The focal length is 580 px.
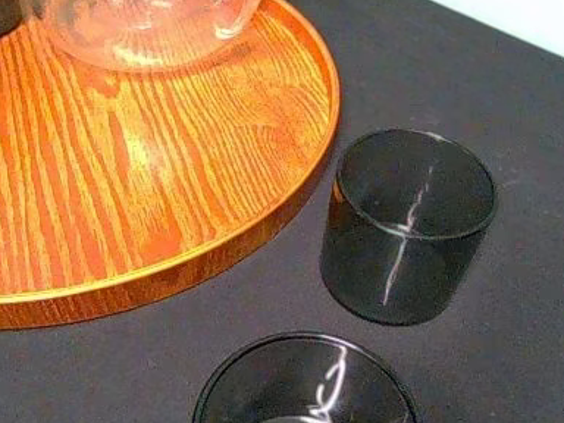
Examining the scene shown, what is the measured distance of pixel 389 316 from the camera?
0.25 meters

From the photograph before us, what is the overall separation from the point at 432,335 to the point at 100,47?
0.25 meters

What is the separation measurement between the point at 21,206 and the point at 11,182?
0.02m

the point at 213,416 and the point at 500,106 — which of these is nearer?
the point at 213,416

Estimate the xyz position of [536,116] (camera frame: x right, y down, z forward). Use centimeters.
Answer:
(15.9, -5.9, 36.7)

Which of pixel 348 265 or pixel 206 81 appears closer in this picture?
pixel 348 265

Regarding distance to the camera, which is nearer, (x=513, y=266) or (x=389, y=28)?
(x=513, y=266)

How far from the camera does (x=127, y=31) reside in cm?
34.2

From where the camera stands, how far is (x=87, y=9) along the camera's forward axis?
1.113ft

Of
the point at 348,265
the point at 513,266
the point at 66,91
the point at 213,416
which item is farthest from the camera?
the point at 66,91

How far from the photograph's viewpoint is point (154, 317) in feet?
0.81

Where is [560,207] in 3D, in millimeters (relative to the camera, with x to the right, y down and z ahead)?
(149, -2, 310)

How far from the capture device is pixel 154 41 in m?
0.35

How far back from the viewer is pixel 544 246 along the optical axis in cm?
28.9

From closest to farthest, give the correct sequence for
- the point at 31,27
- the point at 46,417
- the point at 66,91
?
the point at 46,417, the point at 66,91, the point at 31,27

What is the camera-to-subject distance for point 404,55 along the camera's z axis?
1.345 ft

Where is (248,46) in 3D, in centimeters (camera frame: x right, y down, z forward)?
(-2.2, -11.0, 40.1)

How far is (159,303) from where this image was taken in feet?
0.83

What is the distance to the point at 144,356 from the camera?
0.764 ft

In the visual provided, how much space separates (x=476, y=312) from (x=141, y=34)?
23.9 cm

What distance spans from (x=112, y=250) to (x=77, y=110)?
0.11 meters

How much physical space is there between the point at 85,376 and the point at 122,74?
0.693 ft

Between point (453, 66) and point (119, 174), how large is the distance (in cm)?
23.7
